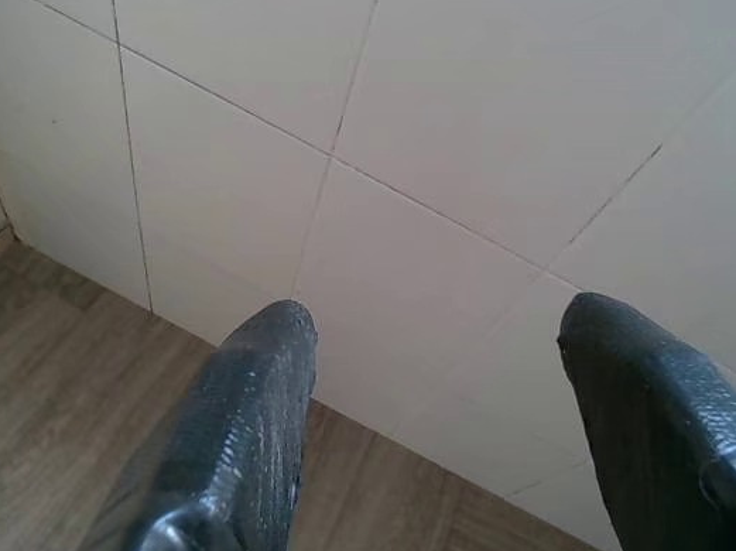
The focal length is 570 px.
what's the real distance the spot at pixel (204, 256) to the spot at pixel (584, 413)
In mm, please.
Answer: 599mm
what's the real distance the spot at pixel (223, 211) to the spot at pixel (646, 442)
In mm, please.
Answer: 534mm
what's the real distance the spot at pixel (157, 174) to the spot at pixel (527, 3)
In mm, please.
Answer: 397mm
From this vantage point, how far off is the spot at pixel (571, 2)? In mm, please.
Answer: I'd estimate 293mm.
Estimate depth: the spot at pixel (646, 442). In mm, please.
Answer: 68mm, roughly.
